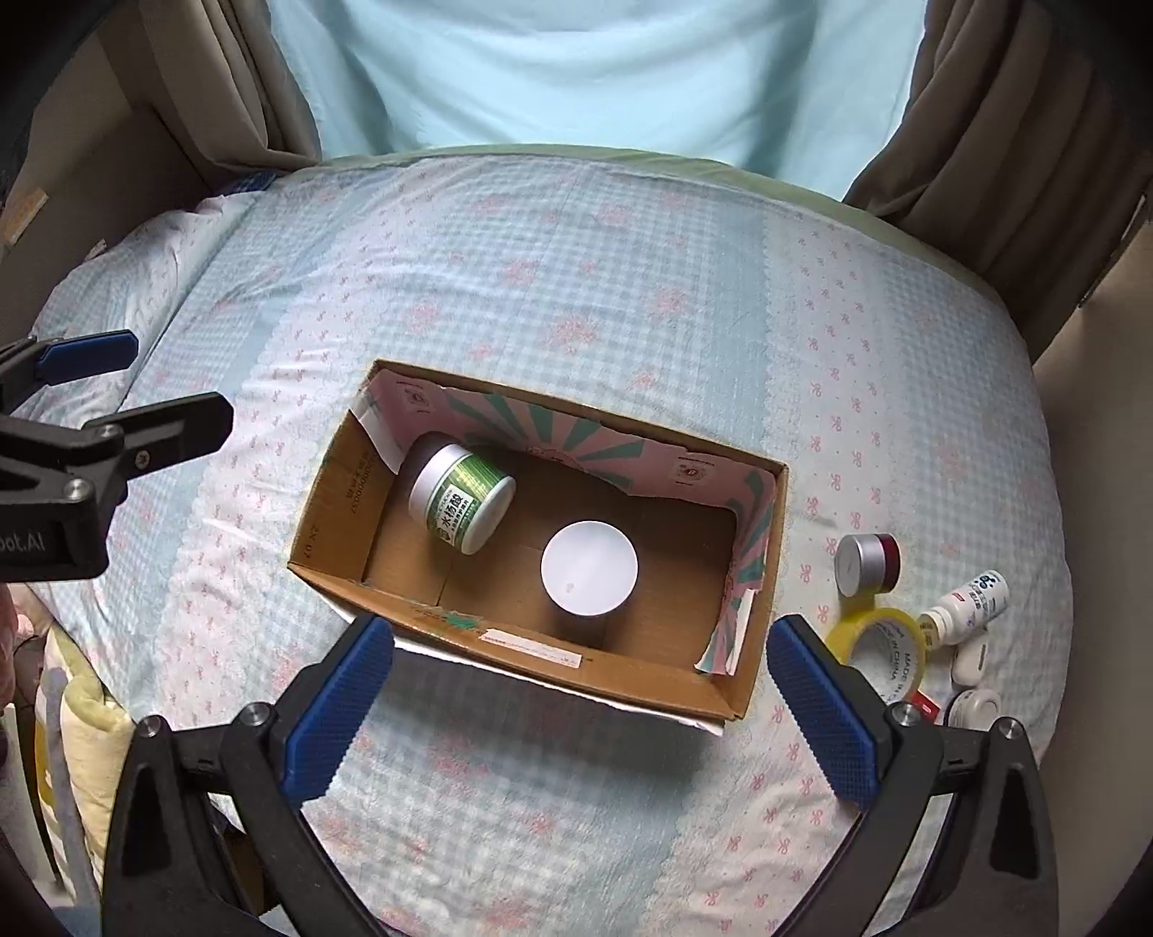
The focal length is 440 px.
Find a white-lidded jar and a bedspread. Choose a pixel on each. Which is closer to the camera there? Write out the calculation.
White-lidded jar: pixel (462, 496), depth ≈ 30.0 cm
Bedspread: pixel (730, 307), depth ≈ 42.5 cm
Depths: 30.0 < 42.5
Answer: white-lidded jar
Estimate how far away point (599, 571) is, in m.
0.308
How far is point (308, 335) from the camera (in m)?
0.449
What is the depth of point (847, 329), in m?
0.412
